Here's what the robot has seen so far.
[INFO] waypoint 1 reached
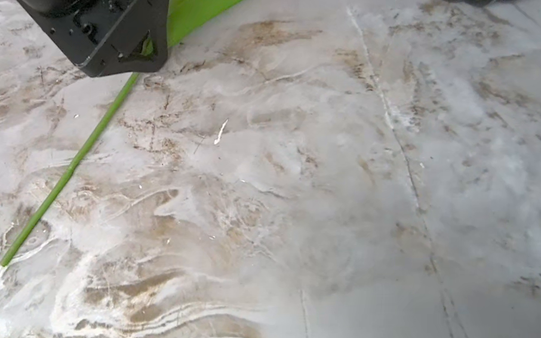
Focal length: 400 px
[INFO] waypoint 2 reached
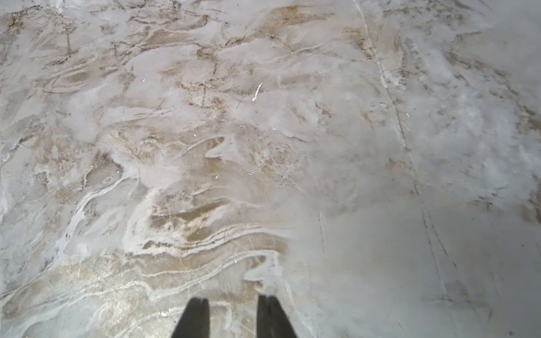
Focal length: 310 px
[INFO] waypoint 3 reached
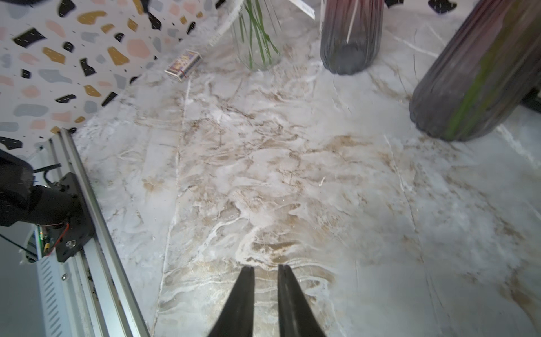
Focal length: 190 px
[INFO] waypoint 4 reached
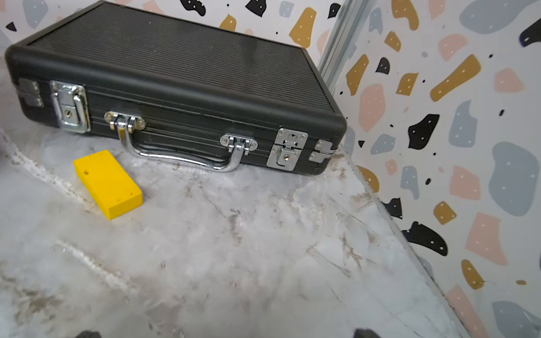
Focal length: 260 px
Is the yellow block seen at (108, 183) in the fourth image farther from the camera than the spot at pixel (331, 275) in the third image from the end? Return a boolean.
false

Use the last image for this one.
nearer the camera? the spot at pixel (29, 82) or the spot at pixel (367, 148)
the spot at pixel (29, 82)

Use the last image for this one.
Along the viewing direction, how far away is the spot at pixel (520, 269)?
27.2 centimetres

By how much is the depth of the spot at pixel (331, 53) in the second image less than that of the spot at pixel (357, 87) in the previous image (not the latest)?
7.6 centimetres

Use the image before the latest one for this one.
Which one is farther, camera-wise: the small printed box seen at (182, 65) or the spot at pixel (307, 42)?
the small printed box seen at (182, 65)

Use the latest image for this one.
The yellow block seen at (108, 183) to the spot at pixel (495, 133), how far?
36.4 centimetres

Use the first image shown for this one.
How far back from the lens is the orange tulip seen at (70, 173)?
26.3 centimetres

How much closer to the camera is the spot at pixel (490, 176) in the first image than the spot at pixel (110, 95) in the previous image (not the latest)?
33.4 centimetres

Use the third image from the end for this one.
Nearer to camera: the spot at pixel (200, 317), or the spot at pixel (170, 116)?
the spot at pixel (200, 317)

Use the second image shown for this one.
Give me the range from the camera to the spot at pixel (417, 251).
23.7 centimetres

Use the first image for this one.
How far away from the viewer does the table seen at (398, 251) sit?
25.4 centimetres

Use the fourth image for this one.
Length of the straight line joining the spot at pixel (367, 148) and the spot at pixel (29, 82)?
42.6 centimetres

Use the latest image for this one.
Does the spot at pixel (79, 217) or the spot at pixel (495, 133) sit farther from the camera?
the spot at pixel (495, 133)

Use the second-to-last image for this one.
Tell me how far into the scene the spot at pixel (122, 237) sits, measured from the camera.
33.7 centimetres

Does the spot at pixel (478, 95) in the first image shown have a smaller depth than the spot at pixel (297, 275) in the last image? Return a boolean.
false

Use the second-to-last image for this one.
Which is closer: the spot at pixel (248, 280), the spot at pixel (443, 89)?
the spot at pixel (248, 280)

